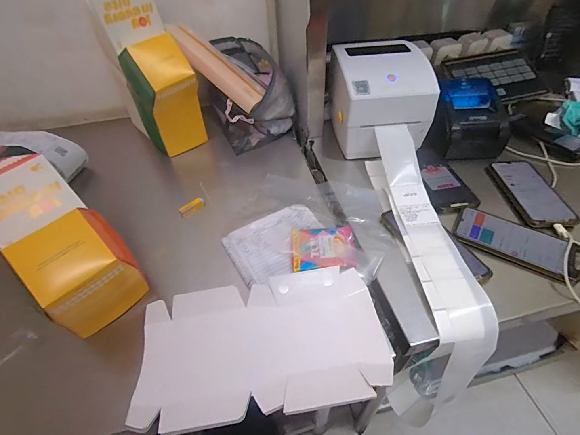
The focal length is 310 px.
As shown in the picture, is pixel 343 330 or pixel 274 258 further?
pixel 274 258

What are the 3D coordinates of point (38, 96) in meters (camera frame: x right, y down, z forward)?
(-0.661, -0.317, 0.809)

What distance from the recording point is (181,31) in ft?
2.159

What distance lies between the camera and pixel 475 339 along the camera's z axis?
1.340 ft

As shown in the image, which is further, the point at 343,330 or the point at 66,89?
the point at 66,89

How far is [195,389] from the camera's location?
383 mm

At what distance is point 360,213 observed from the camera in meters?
0.554

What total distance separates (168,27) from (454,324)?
737mm

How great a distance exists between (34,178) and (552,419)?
1.567m

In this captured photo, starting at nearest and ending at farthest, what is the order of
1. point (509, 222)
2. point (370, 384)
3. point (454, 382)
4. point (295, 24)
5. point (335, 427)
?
point (370, 384) < point (454, 382) < point (509, 222) < point (295, 24) < point (335, 427)

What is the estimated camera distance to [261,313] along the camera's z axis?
0.438 meters

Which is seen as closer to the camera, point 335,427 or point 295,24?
point 295,24

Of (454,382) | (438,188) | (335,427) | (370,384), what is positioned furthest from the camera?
(335,427)

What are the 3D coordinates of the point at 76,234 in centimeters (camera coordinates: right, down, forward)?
(-26.6, 2.1, 38.6)

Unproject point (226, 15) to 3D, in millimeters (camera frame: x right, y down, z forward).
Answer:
(-157, -502, 766)

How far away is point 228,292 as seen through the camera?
0.458 meters

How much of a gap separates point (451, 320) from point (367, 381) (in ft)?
0.468

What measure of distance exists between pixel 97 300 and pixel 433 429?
1078mm

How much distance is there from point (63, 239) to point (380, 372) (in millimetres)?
423

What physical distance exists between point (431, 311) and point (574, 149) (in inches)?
21.46

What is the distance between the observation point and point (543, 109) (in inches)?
31.00

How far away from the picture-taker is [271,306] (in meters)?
0.442

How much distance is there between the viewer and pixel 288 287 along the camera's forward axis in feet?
1.488
